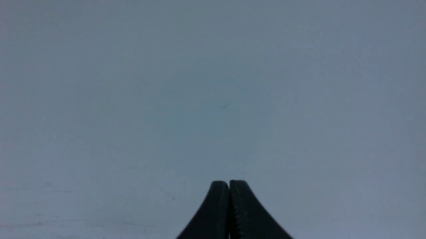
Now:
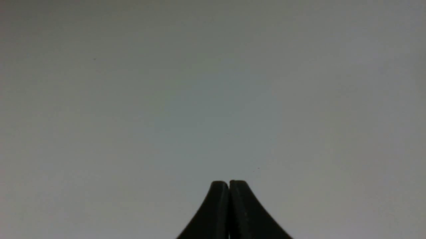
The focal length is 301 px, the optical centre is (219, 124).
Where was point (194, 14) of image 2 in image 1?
out of view
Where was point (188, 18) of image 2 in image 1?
out of view
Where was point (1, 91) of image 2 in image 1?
out of view
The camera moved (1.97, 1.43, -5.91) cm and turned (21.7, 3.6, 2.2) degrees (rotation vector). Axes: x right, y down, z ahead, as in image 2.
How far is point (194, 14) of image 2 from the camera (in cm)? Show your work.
In image 1: out of view, so can't triangulate
Depth by eye ≈ 38.9 cm
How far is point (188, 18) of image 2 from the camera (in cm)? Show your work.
In image 1: out of view, so can't triangulate
Depth by eye ≈ 38.7 cm
